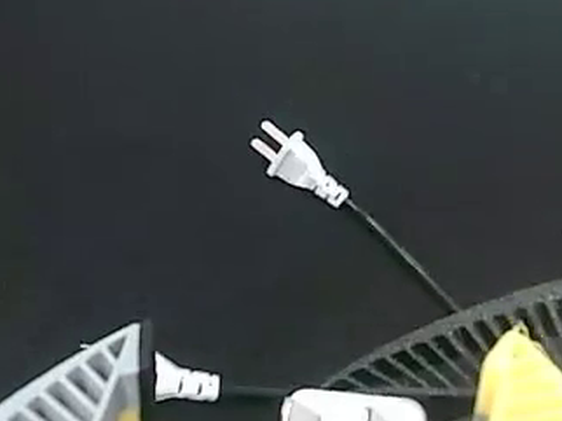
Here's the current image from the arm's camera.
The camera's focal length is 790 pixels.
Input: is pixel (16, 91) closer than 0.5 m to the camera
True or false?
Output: true
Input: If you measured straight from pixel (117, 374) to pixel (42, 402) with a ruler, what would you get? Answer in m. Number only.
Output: 0.012
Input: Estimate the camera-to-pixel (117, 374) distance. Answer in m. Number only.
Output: 0.109
